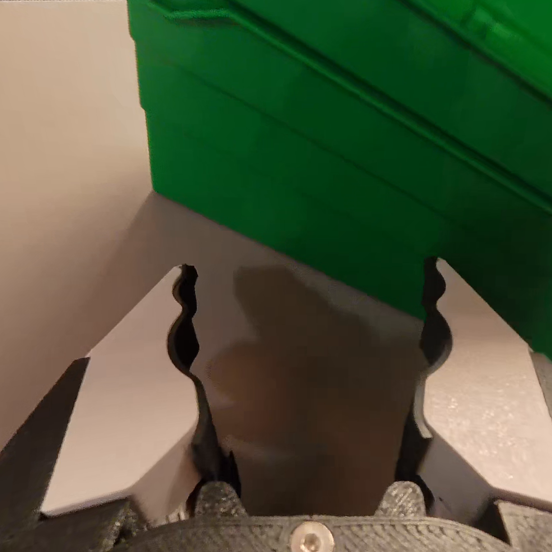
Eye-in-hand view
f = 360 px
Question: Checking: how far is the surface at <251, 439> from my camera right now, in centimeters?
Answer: Approx. 14.8 centimeters

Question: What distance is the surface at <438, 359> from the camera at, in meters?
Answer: Approx. 0.093 meters

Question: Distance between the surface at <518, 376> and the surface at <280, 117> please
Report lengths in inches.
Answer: Approx. 4.3 inches

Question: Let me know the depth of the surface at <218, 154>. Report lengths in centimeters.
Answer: Approx. 15.7 centimeters

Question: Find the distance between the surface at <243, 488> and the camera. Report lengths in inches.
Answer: Approx. 5.4 inches

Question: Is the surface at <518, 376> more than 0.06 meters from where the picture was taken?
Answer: Yes

